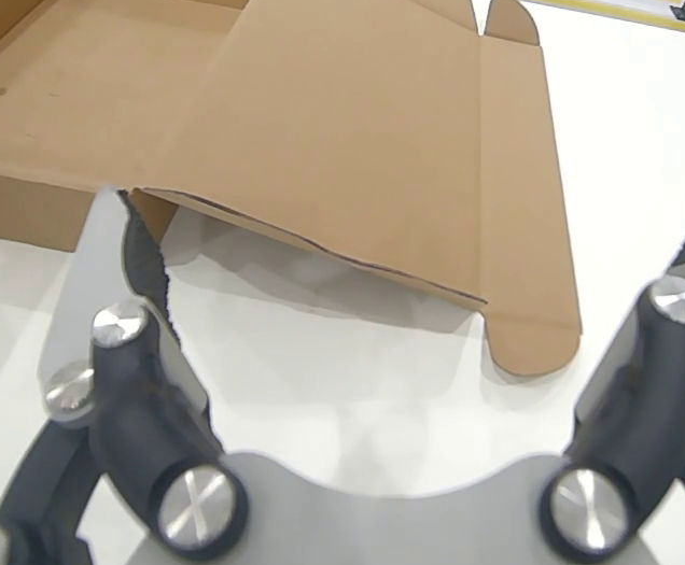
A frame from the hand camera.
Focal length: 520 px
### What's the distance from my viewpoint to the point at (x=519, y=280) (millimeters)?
324 mm

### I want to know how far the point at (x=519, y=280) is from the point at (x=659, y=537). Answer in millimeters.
147 mm

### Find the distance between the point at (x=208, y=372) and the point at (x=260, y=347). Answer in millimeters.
29 mm

